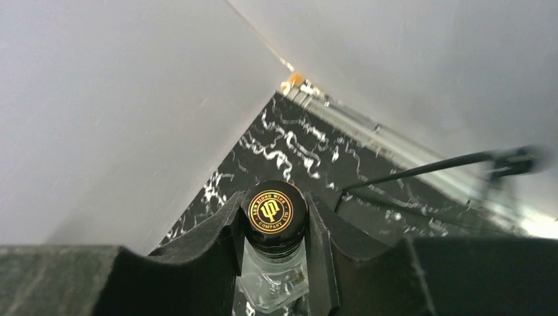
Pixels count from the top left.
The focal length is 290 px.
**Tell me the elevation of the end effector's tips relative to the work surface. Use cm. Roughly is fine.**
23

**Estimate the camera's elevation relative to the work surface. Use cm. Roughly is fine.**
34

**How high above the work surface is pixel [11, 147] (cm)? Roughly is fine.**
30

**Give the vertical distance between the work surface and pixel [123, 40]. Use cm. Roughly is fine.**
27

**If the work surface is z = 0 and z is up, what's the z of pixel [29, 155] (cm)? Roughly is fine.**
28

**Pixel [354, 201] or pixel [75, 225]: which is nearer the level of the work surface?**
pixel [354, 201]

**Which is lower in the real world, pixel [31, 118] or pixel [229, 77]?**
pixel [229, 77]

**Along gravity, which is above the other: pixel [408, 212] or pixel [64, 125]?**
pixel [64, 125]

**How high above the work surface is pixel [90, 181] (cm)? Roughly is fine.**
18

